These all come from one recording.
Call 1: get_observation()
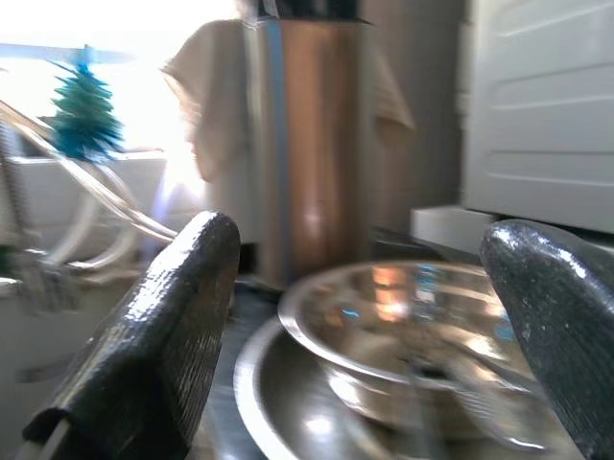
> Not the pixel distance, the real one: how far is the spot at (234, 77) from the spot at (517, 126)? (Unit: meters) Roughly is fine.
That's roughly 0.34 m.
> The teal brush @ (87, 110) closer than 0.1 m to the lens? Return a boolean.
False
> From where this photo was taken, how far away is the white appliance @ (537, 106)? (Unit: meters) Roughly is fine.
Around 0.43 m.
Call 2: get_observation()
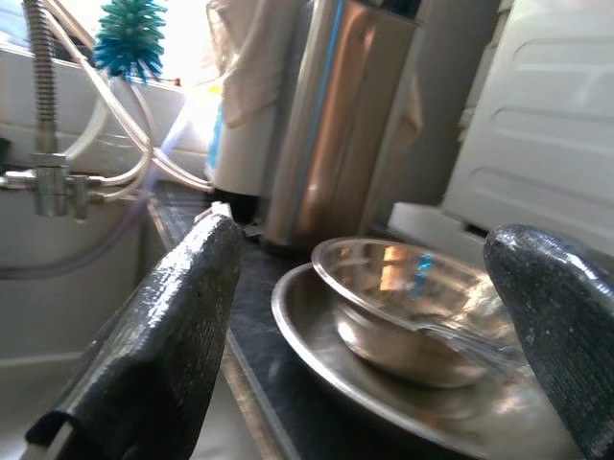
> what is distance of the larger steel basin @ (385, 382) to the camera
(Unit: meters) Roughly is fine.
About 0.22 m from the camera.
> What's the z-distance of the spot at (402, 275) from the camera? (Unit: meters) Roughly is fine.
Roughly 0.28 m.
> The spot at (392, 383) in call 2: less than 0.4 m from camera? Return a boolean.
True
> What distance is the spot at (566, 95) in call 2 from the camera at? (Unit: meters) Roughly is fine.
Close to 0.45 m.
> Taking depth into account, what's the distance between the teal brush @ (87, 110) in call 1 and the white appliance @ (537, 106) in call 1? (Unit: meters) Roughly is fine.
They're about 0.46 m apart.
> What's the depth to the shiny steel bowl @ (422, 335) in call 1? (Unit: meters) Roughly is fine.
Close to 0.23 m.
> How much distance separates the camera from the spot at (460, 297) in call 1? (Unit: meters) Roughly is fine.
Around 0.24 m.
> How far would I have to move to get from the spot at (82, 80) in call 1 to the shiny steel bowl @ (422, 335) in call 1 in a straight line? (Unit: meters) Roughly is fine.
That's roughly 0.34 m.
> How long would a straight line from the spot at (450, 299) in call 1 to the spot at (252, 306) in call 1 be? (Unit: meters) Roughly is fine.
Straight line: 0.17 m.
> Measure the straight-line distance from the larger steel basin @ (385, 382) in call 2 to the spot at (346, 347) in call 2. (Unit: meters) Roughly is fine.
It's about 0.03 m.
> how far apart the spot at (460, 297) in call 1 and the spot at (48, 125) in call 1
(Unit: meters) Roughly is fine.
It's about 0.38 m.
